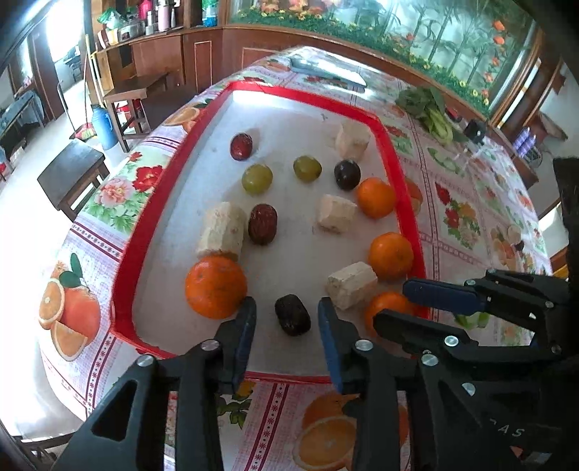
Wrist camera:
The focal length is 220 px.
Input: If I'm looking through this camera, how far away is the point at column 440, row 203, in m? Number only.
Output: 0.232
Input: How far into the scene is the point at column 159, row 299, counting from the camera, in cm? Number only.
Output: 12.7
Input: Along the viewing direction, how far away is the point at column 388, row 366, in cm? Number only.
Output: 6.4
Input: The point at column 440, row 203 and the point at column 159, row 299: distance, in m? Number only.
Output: 0.310
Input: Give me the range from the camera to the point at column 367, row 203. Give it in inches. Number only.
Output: 6.9
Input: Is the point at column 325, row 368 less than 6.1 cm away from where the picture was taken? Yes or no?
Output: no
